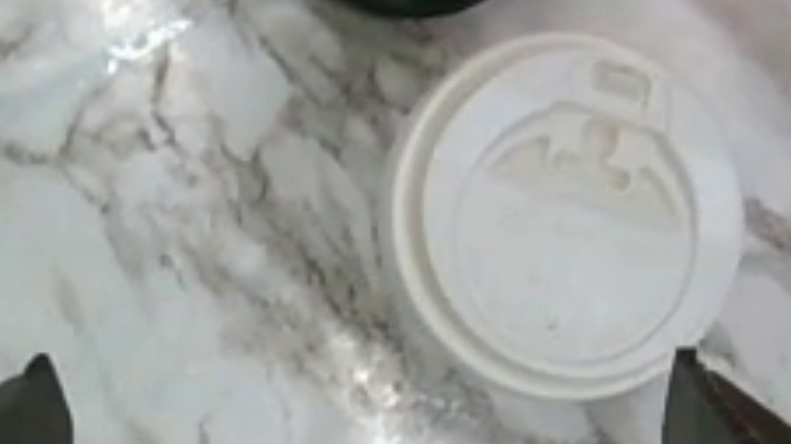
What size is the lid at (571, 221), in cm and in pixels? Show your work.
True size ≈ 8.5 cm
Edge pixels: (439, 89), (691, 341)
Size in the image = √((691 - 439)² + (341 - 89)²) = 356 px
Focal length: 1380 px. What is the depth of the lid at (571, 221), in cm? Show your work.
Distance from the camera = focal length × true size / size in the image = 1380 × 8.5 / 356 = 32.9 cm
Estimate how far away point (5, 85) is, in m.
0.413
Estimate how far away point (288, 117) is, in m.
0.430
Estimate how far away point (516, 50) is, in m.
0.330
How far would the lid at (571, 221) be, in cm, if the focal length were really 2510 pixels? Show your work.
Distance from the camera = focal length × true size / size in the image = 2510 × 8.5 / 356 = 59.9 cm
